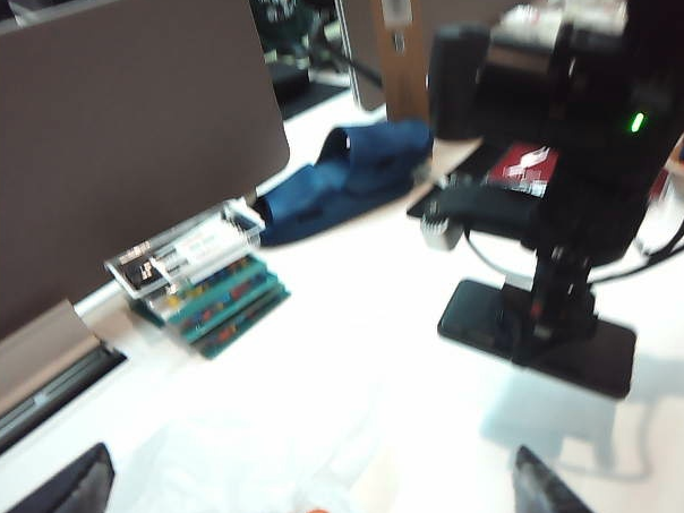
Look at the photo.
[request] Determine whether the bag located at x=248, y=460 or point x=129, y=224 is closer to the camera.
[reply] the bag located at x=248, y=460
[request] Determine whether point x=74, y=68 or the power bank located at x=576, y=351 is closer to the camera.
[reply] the power bank located at x=576, y=351
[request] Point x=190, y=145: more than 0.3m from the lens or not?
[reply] yes
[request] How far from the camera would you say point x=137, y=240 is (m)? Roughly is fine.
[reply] 0.71m
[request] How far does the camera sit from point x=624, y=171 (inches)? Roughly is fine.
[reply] 11in
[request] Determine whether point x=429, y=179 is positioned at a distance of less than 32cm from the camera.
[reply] no
